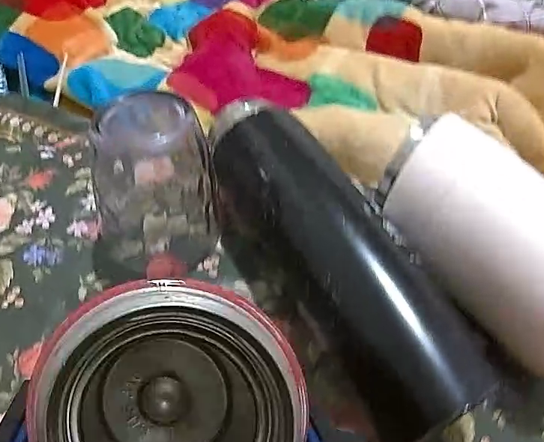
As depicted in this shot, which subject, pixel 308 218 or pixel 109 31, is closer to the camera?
pixel 308 218

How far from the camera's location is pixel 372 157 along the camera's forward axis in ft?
1.563

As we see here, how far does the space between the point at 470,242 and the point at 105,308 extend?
0.180 m

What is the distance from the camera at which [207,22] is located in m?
0.637

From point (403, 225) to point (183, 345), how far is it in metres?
0.162

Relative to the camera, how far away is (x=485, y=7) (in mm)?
621

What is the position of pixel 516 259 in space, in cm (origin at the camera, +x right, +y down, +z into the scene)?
(11.7, 1.4, 19.7)

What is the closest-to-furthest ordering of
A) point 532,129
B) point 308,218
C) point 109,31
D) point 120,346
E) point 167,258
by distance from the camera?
1. point 120,346
2. point 308,218
3. point 167,258
4. point 532,129
5. point 109,31

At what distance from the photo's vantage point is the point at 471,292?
0.218m

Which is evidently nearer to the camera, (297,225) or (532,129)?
(297,225)

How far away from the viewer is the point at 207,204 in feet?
0.840

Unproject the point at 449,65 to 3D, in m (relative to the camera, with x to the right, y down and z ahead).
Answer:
(0.258, -0.219, 0.597)

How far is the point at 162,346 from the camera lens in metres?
0.093

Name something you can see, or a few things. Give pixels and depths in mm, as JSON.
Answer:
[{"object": "black flask", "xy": [339, 276], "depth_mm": 199}, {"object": "red steel flask", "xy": [168, 411], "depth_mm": 92}, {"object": "white flask", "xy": [503, 239], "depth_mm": 200}]

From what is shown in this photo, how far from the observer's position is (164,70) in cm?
58.0

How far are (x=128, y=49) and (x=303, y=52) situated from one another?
10.25 inches

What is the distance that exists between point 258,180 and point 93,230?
11.4 centimetres

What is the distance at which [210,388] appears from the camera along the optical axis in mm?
96
